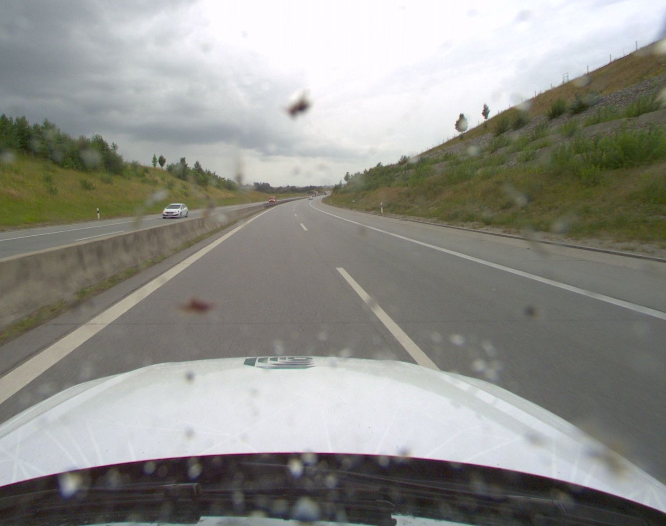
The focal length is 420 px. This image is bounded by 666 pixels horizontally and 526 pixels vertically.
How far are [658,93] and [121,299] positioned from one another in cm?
3639

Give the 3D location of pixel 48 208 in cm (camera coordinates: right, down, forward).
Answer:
(-2488, -453, 3338)

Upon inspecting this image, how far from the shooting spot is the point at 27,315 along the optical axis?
5084mm

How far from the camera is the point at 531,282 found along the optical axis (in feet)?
27.2

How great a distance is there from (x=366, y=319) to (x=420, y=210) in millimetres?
30112

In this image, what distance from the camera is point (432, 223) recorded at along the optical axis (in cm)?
2605

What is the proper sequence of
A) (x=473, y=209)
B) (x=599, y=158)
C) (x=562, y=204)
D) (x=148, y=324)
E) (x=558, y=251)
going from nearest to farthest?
(x=148, y=324) → (x=558, y=251) → (x=562, y=204) → (x=599, y=158) → (x=473, y=209)

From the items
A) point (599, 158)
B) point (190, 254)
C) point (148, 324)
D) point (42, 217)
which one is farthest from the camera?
point (42, 217)

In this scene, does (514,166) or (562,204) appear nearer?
(562,204)

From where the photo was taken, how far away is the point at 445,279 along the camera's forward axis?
837 centimetres

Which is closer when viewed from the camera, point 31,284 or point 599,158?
point 31,284

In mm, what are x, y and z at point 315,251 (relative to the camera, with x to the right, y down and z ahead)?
(-585, -353, 12482)

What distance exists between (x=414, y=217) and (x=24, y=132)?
52076 mm

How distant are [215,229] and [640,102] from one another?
29.1m

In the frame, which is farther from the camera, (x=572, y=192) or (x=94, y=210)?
(x=94, y=210)

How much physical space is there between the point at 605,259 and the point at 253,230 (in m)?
14.4

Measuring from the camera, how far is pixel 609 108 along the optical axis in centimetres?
3419

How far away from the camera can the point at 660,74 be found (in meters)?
37.4

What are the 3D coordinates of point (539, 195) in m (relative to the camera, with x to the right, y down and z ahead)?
(9.79, -3.41, 21.87)

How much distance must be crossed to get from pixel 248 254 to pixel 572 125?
32657 millimetres

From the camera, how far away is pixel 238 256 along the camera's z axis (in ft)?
36.8

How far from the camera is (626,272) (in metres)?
9.55

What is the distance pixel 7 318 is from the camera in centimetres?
476
